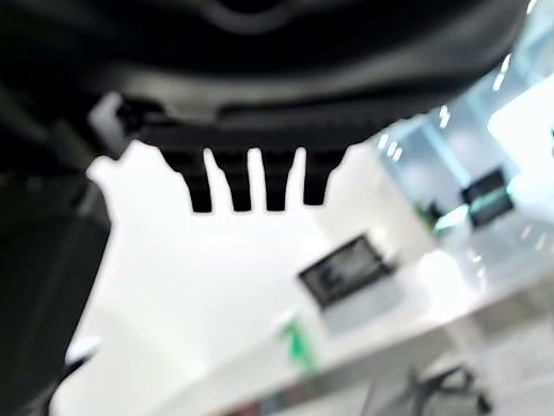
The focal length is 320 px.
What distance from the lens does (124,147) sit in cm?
6.3

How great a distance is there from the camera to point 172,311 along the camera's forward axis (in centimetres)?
112.5

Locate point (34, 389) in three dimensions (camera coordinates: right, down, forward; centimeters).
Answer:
(-4.7, 3.5, 5.9)

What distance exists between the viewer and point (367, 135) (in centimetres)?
7.7

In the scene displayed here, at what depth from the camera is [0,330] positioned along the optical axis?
0.050 m

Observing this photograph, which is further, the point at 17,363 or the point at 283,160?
the point at 283,160

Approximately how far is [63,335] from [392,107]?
76mm

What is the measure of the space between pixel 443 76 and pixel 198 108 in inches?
1.67

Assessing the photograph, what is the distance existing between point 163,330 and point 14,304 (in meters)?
1.146

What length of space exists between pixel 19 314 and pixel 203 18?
2.16 inches

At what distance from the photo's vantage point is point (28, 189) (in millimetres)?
51

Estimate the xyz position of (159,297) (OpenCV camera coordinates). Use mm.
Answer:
(-416, 317, 1114)

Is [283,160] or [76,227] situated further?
[283,160]

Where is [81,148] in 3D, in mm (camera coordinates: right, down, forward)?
(-36, -11, 59)

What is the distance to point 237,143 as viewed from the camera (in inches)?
2.97

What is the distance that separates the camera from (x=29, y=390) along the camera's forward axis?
58 millimetres

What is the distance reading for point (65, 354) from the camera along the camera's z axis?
64 millimetres

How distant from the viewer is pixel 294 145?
0.079m

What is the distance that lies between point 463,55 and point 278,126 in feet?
0.111

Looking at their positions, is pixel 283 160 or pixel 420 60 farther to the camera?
pixel 283 160
